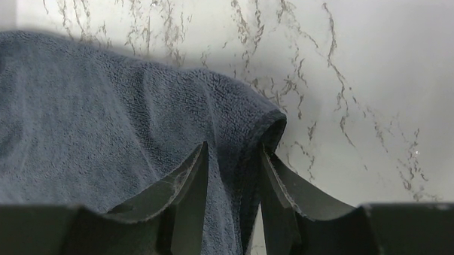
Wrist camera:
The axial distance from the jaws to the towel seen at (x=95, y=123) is 0.048 m.
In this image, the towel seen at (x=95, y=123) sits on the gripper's left.
